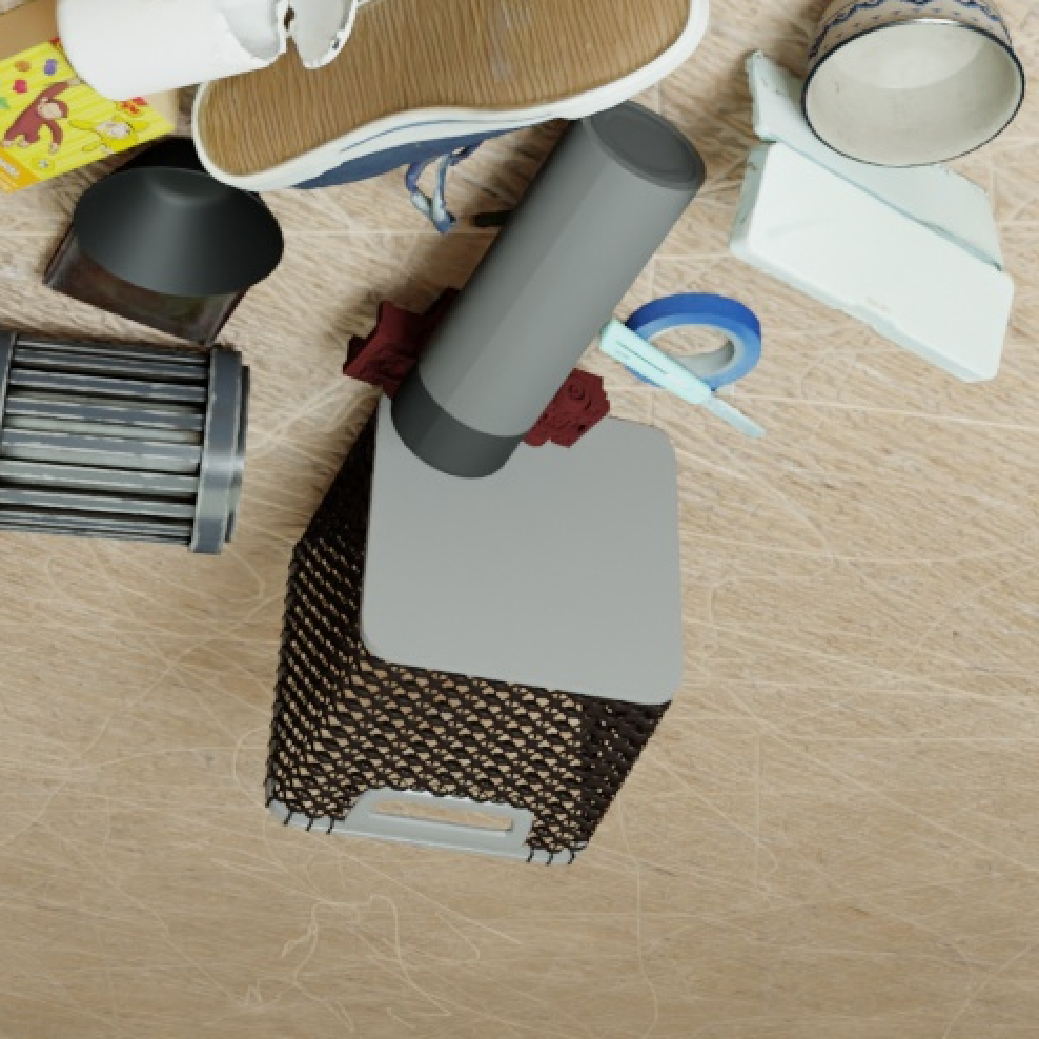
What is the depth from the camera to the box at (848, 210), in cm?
107.5
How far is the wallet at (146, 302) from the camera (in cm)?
123.1
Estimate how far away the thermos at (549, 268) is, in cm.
113.7
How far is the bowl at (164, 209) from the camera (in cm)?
115.2
